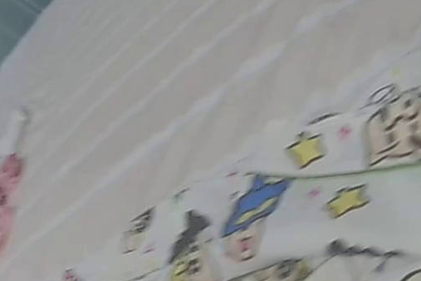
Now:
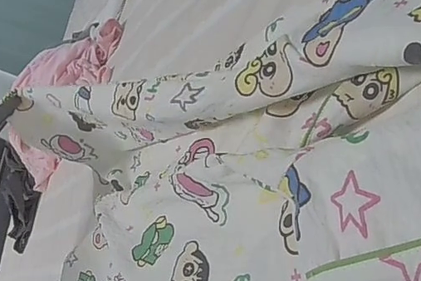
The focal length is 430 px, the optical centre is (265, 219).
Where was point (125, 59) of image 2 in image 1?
[27, 200]
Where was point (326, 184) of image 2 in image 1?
out of view
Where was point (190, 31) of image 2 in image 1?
[95, 181]
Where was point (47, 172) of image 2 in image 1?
out of view
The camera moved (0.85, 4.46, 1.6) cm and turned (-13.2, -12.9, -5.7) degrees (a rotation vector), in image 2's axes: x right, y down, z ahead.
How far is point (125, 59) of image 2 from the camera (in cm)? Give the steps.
Match in image 1: (27, 200)
Lens distortion: too large to triangulate
Depth: about 63.2 cm
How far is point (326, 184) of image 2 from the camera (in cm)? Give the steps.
Match in image 1: out of view, so can't triangulate
Depth: about 18.5 cm
